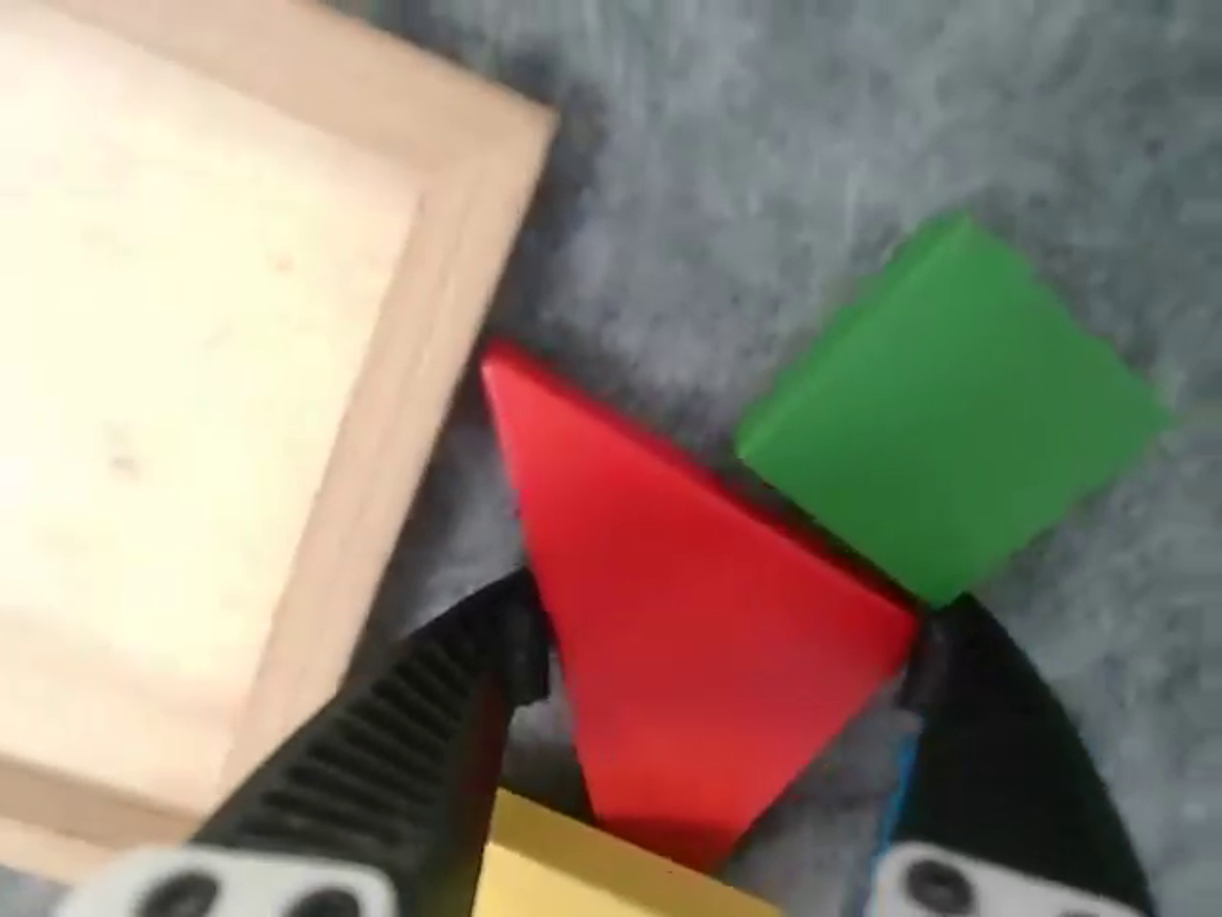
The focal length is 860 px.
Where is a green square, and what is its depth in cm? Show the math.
Location: (953, 428)
Edges: (837, 538), (1062, 306)
Size in pixels = √((1062 - 837)² + (538 - 306)²) = 323 px
Real size ≈ 3.5 cm
Distance = focal length · real size / size in pixels = 860 · 3.5 / 323 = 9.3 cm
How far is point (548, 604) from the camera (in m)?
0.110
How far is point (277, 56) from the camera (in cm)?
8.4
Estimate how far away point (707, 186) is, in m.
0.097
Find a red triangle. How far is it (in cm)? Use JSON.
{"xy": [688, 614], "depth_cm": 11.0}
